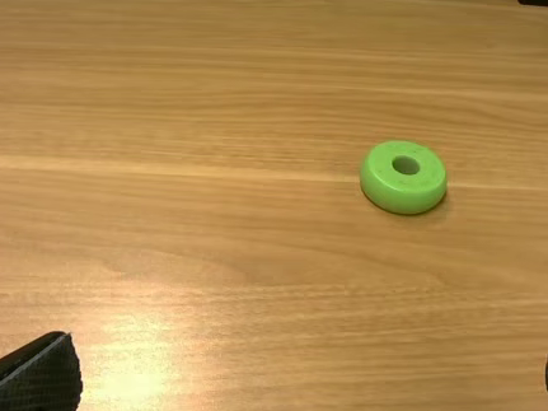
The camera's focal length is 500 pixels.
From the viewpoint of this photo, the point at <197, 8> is 47.1 cm away.
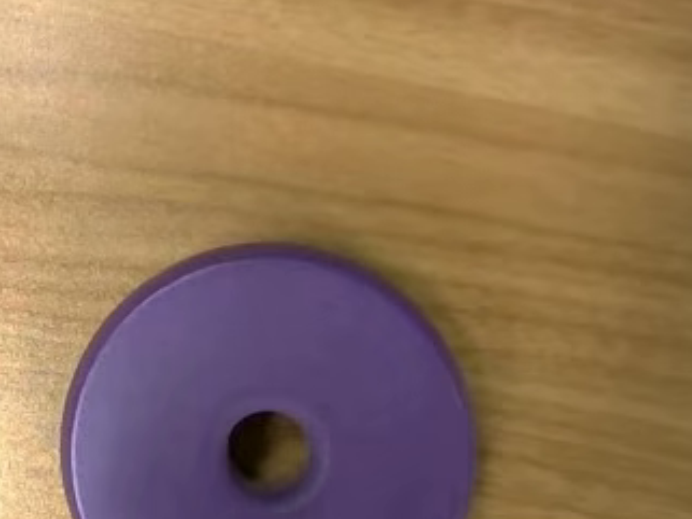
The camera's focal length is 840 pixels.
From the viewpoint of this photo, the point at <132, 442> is 14.4 cm away.
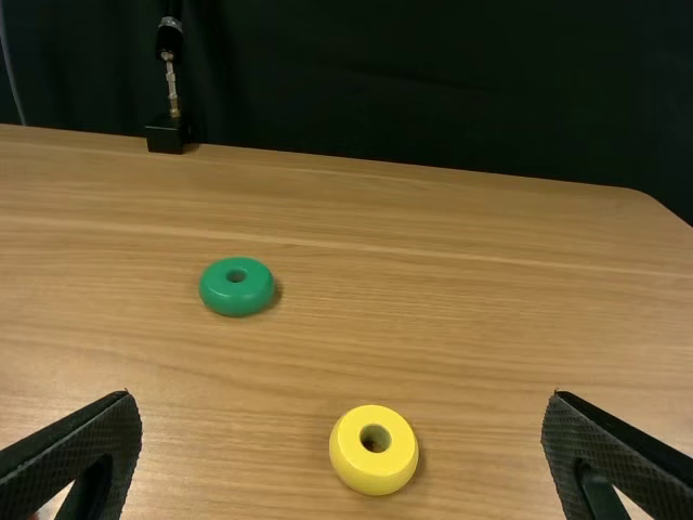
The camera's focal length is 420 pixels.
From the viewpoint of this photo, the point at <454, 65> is 63.0 cm away.
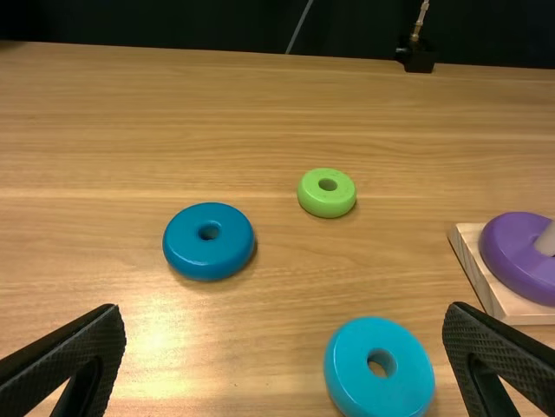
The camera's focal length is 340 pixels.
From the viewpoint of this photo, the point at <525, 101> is 50.6 cm away.
